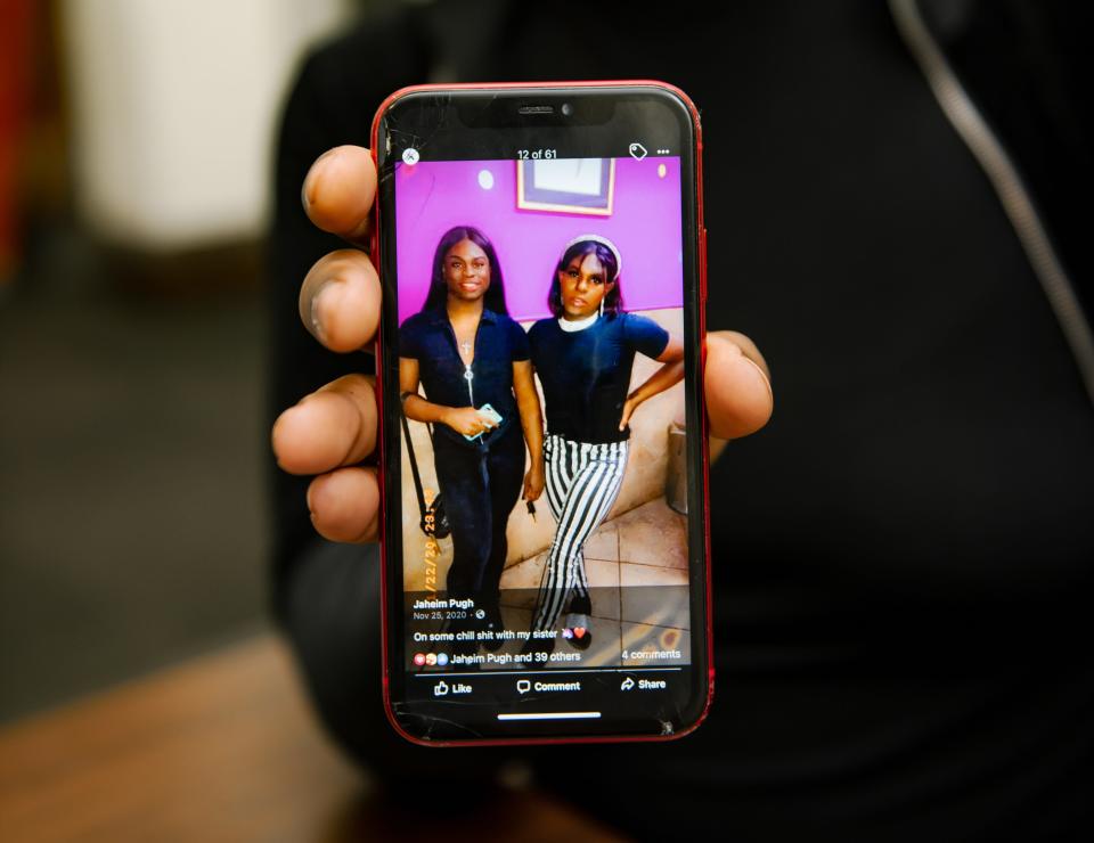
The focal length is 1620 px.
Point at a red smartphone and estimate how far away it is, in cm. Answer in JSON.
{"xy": [541, 414], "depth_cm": 36.7}
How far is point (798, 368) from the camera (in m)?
0.541
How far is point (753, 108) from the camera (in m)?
0.533
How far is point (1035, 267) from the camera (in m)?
0.547
